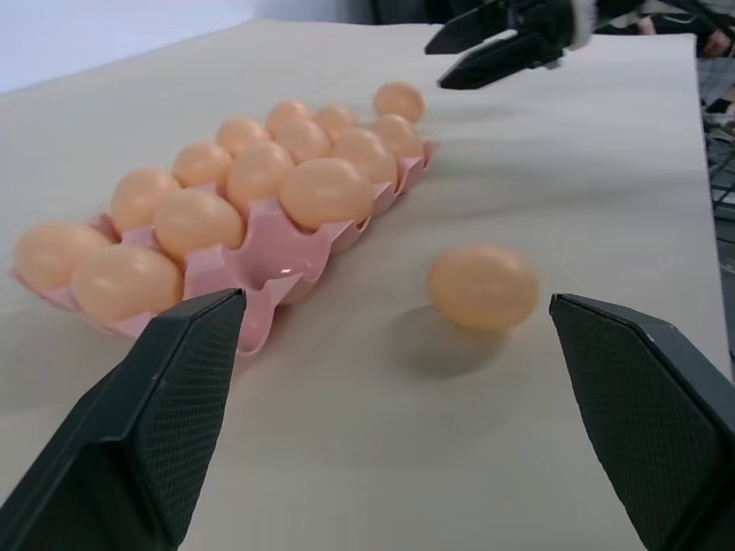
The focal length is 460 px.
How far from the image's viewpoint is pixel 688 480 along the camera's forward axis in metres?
0.061

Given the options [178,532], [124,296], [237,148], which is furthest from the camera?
[237,148]

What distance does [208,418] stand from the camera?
7.9cm

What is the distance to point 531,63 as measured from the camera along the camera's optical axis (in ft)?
0.949

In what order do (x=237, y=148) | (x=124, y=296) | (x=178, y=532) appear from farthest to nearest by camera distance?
1. (x=237, y=148)
2. (x=124, y=296)
3. (x=178, y=532)

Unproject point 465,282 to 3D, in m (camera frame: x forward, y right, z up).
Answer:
(0.186, 0.040, -0.002)

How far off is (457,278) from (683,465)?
5.06 inches

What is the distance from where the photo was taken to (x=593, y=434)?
0.085 metres

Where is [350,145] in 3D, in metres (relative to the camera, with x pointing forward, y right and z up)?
(0.265, -0.009, 0.078)

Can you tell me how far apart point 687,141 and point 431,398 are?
334mm

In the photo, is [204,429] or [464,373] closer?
[204,429]

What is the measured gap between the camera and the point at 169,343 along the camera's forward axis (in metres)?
0.069

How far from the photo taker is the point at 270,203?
0.224m

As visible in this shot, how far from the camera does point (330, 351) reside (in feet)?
0.669

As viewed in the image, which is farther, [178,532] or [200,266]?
[200,266]

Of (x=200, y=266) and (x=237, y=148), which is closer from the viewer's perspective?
(x=200, y=266)

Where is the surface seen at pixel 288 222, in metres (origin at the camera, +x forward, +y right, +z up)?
(0.219, -0.038, 0.027)

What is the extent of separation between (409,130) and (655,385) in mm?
250

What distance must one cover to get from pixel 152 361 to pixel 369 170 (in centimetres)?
20.8

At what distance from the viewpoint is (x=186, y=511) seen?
70mm

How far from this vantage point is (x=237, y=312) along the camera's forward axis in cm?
9.8

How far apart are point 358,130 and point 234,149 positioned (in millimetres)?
80

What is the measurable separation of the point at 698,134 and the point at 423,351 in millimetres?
336
